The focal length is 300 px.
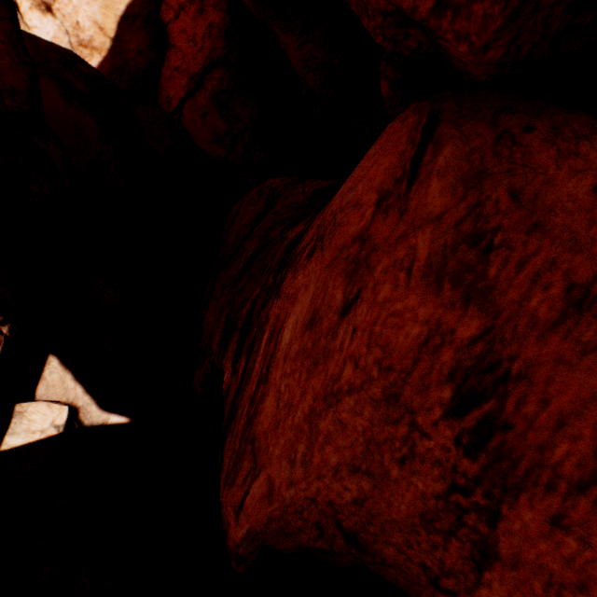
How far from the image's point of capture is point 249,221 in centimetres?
677

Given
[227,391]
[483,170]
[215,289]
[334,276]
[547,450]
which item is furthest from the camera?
[215,289]

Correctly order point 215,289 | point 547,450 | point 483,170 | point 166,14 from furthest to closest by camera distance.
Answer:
point 166,14 > point 215,289 > point 483,170 > point 547,450

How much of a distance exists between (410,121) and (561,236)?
66.4 inches

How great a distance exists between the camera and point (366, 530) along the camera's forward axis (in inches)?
97.7

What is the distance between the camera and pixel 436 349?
2.24 meters

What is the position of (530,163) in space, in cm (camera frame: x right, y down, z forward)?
(174, -101, 224)

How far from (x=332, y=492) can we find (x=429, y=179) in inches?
112

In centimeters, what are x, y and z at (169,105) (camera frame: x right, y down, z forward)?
(-692, -1032, 1599)

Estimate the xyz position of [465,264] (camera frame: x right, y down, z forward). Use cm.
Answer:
(125, -26, 224)

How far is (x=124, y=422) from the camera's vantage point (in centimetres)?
529

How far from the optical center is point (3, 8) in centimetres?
408

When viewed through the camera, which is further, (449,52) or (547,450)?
(449,52)

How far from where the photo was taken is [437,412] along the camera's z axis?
213 cm

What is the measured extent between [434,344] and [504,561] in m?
1.34

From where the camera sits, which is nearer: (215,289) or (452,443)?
(452,443)

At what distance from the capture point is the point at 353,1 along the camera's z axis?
2.43m

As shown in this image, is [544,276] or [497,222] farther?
[497,222]

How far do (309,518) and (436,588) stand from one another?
1.08 meters

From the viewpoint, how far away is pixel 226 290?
18.6ft

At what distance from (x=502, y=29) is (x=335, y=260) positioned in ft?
6.23

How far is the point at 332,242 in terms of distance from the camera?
10.3 feet

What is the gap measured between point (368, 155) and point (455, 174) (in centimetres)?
114
